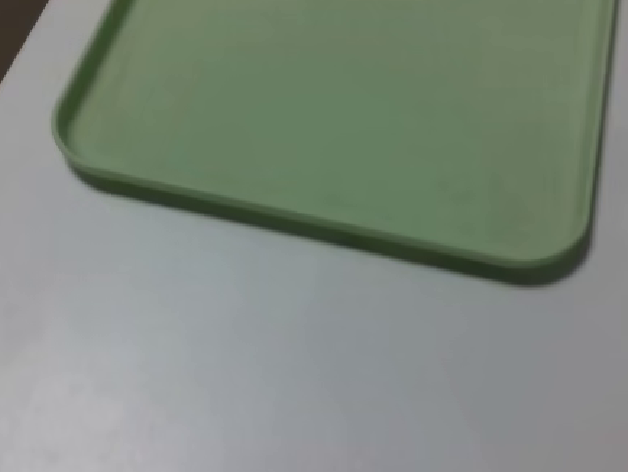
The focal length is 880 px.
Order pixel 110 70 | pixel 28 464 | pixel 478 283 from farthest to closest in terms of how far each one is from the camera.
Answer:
pixel 110 70
pixel 478 283
pixel 28 464

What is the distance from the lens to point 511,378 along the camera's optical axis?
0.384 metres

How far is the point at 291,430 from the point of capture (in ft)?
1.212

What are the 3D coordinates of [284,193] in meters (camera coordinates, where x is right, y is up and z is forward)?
(-0.015, 0.021, 0.431)

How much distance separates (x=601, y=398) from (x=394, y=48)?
0.216 metres

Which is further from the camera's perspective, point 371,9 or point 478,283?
point 371,9

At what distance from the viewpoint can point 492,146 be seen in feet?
1.469

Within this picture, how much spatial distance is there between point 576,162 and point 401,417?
162 mm

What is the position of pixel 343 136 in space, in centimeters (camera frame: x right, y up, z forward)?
(1.5, 5.1, 45.1)

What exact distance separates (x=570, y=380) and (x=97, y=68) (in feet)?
0.943

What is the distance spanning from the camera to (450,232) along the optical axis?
0.420 m

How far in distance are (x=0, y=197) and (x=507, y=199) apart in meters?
0.247

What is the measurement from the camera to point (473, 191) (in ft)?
1.420

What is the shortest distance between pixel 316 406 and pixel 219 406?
4.1cm

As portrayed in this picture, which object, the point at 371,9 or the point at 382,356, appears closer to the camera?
the point at 382,356

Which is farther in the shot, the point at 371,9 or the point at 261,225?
the point at 371,9

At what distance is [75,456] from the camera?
36.1cm

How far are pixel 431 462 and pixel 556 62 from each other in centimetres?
23.4

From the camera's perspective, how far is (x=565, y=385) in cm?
38.3

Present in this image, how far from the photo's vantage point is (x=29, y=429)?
1.204 ft

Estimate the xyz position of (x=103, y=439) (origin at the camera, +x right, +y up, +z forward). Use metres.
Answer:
(-0.087, -0.084, 0.365)

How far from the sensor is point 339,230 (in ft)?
1.382

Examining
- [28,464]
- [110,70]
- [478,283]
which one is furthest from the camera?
[110,70]
